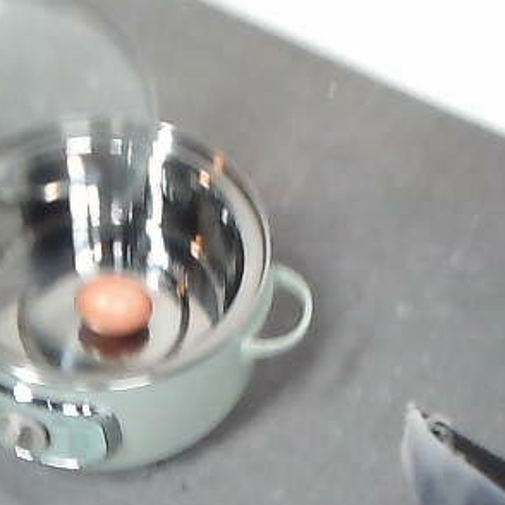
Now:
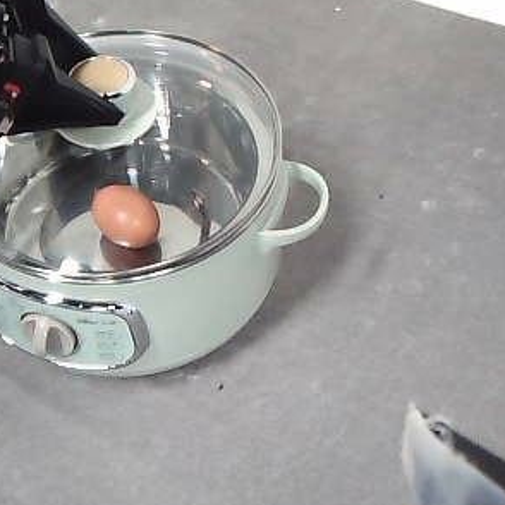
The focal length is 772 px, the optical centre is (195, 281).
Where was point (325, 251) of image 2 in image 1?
[300, 351]
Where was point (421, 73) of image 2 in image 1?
[407, 169]
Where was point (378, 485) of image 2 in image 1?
out of view
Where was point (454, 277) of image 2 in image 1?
[423, 390]
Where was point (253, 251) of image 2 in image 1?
[236, 361]
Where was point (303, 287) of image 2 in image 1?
[274, 386]
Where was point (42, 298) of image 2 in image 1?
[15, 393]
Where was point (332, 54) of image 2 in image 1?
[322, 139]
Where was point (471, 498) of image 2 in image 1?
on the gripper
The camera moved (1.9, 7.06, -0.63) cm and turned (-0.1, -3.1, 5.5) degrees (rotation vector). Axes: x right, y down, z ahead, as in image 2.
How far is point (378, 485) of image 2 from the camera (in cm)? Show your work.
In image 1: out of view, so can't triangulate
Depth ≈ 53.0 cm
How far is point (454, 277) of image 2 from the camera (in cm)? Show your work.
In image 1: (423, 390)
Lens distortion: small
Without the rotation = (423, 390) rotated by (0.1, 3.1, -5.5) degrees = (479, 366)
Parallax in y = 366 - 277 = 89 px
Pixels from centre = 366 - 281 = 85 px
Depth = (focal length * move down - pixels from centre * move ahead) / parallax = (772 * 7.06 - 85 * (-0.63)) / 89 = (5450.32 - (-53.55)) / 89 = 5503.87 / 89 = 61.8 cm
